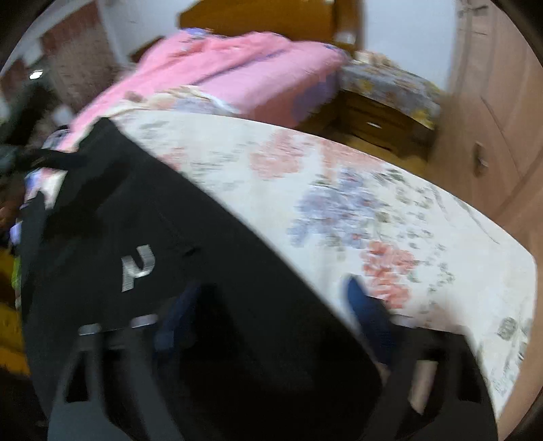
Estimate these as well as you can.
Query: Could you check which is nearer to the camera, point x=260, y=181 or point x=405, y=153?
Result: Point x=260, y=181
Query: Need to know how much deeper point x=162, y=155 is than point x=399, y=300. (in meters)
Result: Around 0.118 meters
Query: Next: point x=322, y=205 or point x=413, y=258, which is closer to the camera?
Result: Point x=413, y=258
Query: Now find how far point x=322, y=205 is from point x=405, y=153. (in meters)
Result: Around 1.278 meters
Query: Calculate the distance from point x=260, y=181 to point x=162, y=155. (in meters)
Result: Around 0.146 meters
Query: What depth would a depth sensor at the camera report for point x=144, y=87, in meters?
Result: Around 0.628 meters
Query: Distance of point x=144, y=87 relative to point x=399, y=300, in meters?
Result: Around 1.048 meters
